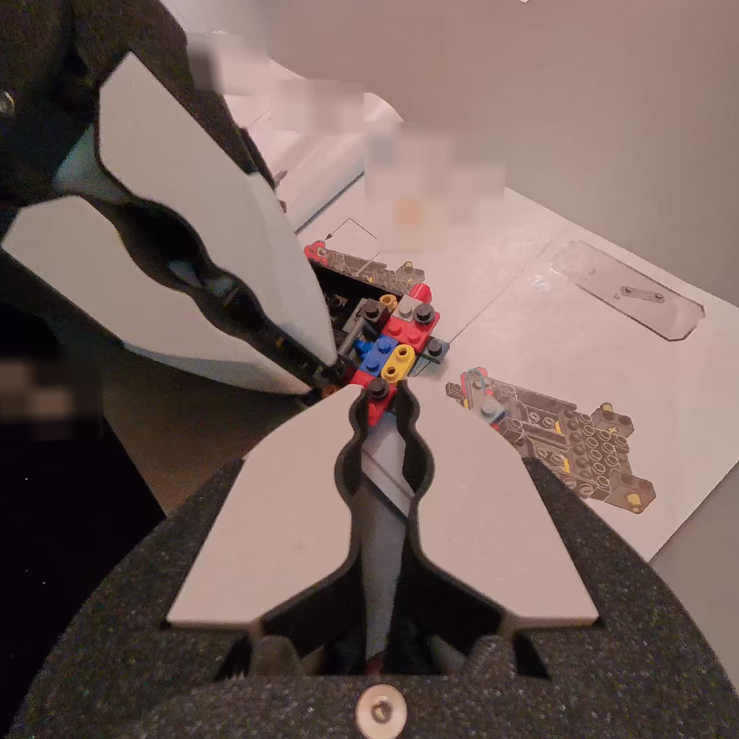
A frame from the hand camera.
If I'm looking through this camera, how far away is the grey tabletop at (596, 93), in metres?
Its depth is about 0.204 m.

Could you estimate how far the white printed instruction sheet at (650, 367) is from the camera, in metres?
Estimated at 0.142 m.

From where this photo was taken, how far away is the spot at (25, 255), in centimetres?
About 13.0 cm.

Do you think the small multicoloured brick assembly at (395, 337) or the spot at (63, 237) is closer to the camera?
Going with the spot at (63, 237).

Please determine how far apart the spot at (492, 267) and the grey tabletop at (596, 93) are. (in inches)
My estimate is 4.0 in.

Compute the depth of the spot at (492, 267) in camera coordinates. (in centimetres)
Roughly 17.6 cm.

